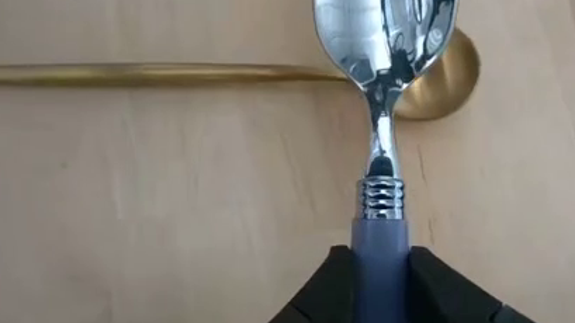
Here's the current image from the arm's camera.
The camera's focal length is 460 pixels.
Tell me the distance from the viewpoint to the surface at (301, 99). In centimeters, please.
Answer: 16.9 centimeters.
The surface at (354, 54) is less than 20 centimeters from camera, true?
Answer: Yes.
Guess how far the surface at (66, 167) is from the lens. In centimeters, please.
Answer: 15.1 centimeters.
